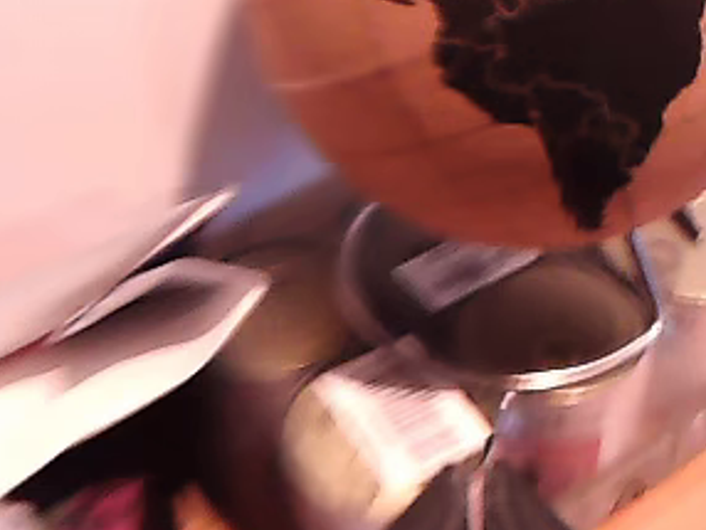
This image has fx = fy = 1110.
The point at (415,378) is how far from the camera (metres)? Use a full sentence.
The estimated depth of the point at (415,378) from the camera is 0.545 m.
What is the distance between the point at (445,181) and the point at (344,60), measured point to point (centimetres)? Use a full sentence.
Going straight from the point at (445,181) to the point at (344,60) covers 6.3 cm.
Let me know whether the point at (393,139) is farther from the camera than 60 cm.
no
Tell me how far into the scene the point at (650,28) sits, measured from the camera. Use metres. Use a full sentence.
Looking through the camera, the point at (650,28) is about 0.402 m away.
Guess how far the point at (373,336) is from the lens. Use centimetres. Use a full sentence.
Seen from the camera, the point at (373,336) lies at a depth of 57.8 cm.
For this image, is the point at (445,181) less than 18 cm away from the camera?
no
